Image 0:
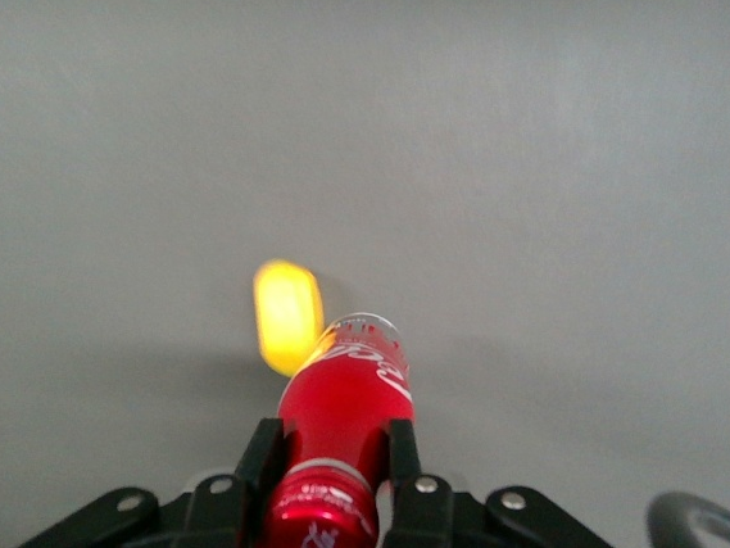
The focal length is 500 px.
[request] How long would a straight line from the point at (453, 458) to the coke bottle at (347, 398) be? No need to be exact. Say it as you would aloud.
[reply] two hundred seventy-four millimetres
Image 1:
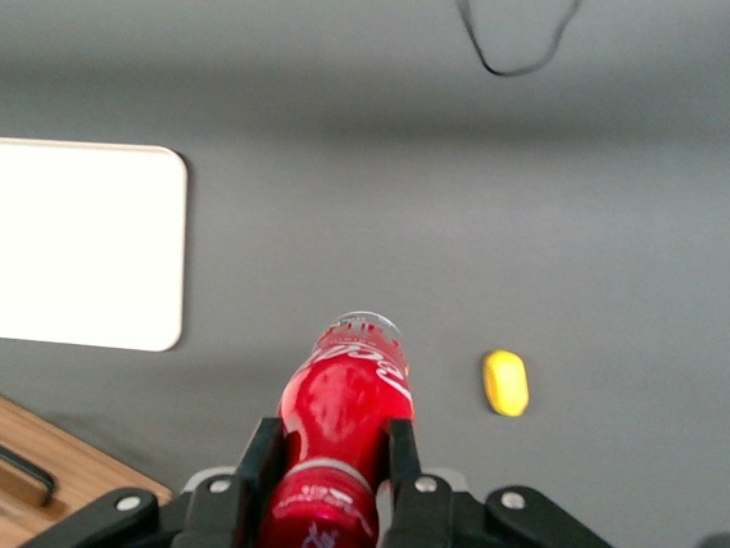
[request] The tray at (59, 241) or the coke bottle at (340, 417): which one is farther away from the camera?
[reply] the tray
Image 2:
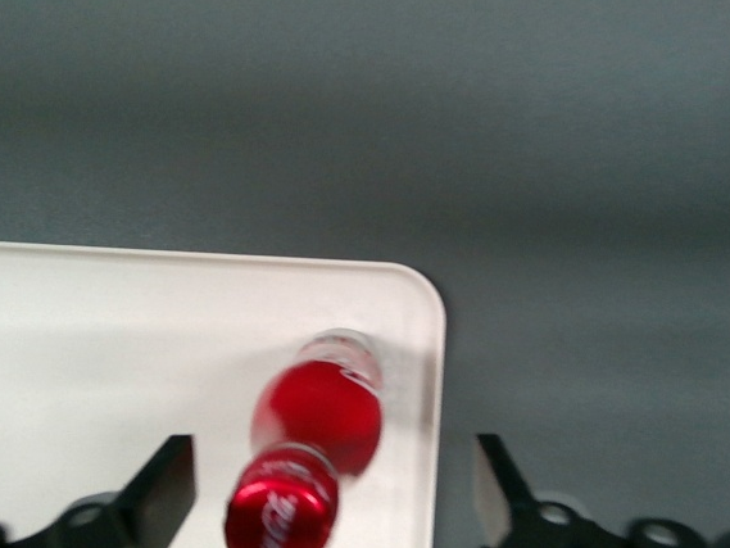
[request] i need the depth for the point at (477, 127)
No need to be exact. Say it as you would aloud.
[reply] three hundred seven millimetres
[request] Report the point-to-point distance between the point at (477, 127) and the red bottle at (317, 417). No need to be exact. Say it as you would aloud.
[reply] two hundred eleven millimetres
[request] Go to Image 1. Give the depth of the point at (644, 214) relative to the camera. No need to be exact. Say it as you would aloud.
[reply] six hundred eighteen millimetres
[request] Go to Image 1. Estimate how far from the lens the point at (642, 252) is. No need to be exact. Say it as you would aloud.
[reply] six hundred twenty-one millimetres
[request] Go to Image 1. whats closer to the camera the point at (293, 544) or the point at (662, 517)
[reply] the point at (293, 544)
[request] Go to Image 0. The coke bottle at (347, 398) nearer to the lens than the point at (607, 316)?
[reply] yep
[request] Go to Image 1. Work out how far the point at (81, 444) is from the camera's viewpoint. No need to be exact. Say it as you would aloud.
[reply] six hundred fifty-four millimetres
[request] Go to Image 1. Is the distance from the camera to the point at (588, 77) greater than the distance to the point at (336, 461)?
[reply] yep
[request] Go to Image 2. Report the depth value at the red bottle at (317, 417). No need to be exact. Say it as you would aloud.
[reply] one hundred seventy-seven millimetres
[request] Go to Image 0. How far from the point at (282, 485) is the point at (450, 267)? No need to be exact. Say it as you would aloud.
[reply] two hundred seventy-eight millimetres
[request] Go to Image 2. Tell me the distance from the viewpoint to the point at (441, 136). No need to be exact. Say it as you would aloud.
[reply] three hundred six millimetres
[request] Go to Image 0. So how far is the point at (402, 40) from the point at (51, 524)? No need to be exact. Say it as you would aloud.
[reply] four hundred seventy-six millimetres
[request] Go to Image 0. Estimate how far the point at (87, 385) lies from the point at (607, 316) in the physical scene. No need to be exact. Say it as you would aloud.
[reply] four hundred ten millimetres
